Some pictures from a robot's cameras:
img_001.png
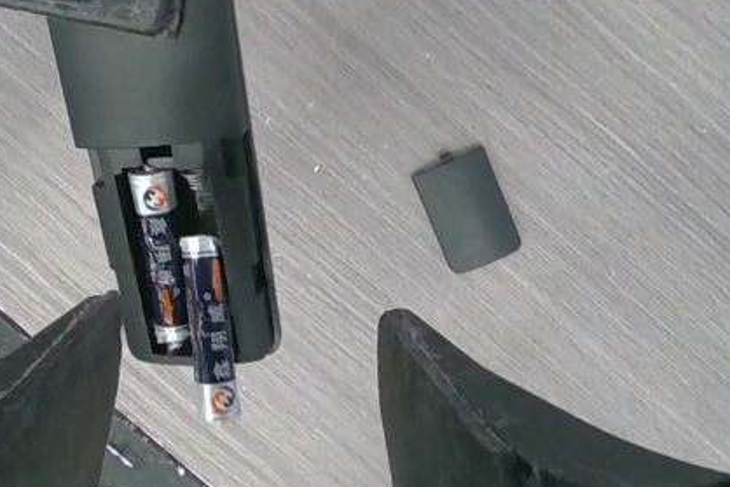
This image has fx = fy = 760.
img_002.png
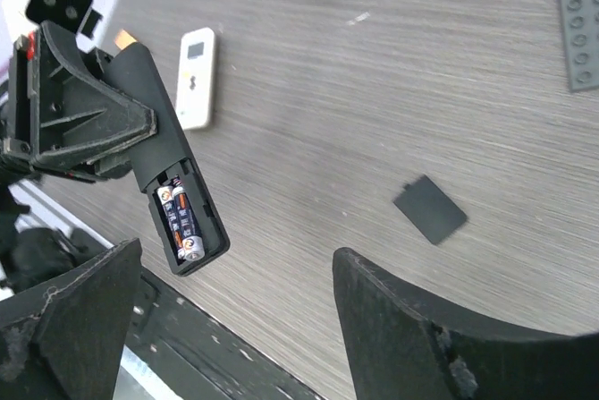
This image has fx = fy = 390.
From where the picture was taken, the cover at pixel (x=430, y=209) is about 35.0 cm away.
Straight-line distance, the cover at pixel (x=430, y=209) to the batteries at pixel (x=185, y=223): 24.8 cm.
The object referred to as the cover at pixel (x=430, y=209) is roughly 6.0 cm long.
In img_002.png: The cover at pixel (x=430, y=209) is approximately 3.8 cm in width.
